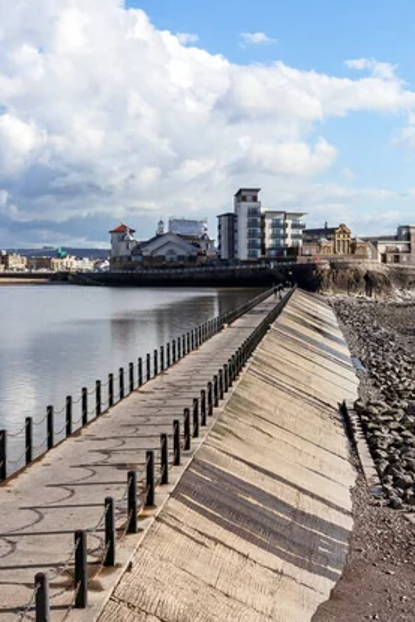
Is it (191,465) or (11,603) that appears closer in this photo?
(11,603)

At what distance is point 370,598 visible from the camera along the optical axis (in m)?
11.6

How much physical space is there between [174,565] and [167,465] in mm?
2717

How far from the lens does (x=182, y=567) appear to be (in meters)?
10.5

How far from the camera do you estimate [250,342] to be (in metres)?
30.9

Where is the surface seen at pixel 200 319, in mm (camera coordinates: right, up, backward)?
(-604, -749, -65240)

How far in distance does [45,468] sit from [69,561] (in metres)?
4.99

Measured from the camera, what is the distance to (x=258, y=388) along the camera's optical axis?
24.0 metres

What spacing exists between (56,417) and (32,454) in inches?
304

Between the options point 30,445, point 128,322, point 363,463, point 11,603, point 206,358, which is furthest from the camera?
point 128,322

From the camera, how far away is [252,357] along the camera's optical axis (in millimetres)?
28745

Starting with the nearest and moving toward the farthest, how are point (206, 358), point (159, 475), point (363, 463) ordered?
point (159, 475) < point (363, 463) < point (206, 358)

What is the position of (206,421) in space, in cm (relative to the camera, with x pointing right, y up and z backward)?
(-3, -247, -1786)

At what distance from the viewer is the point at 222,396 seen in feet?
69.5

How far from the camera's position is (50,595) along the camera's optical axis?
8.69m

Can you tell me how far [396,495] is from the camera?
1644 cm

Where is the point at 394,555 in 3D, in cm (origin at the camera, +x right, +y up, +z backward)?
(309, -402, -1328)

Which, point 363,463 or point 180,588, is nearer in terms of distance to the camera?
point 180,588

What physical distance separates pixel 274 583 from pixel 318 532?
2652mm

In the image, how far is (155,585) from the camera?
31.7 ft

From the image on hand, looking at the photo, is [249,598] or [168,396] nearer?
[249,598]

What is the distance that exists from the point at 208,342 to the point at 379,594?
25.0m

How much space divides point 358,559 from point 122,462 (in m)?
4.44
